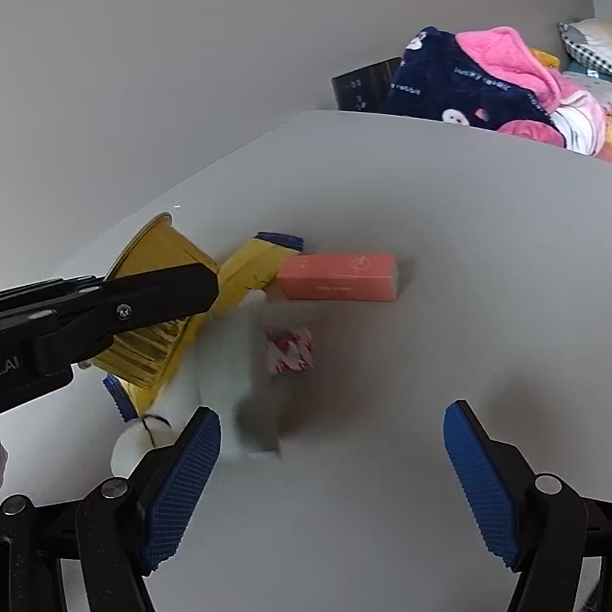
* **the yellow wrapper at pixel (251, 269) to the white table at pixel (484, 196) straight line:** 0.176 m.
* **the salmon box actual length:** 0.068 m.
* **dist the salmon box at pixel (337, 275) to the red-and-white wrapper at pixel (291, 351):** 0.052 m.
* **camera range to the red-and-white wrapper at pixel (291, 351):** 0.172 m.
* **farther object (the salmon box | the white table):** The white table.
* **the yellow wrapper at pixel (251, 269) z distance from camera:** 0.221 m.
